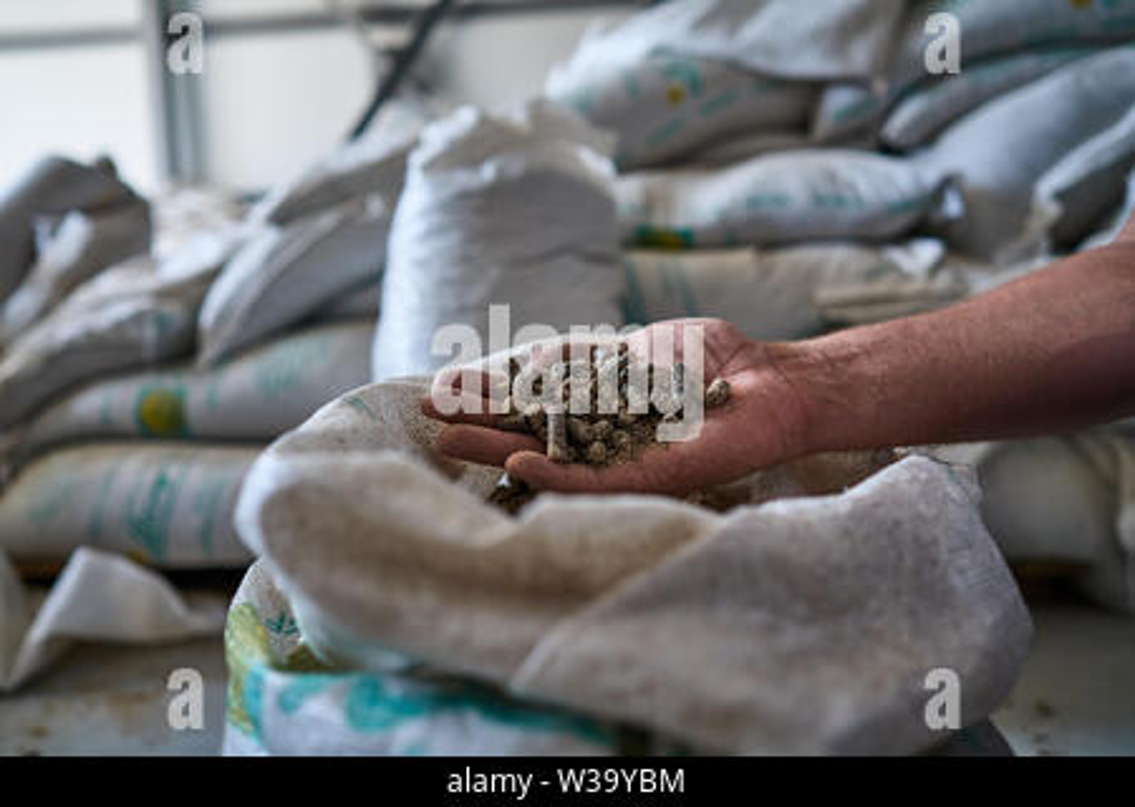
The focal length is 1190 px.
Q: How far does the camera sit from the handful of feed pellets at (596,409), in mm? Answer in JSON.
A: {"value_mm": 578}
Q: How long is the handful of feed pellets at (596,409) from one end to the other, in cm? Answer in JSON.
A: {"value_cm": 12}
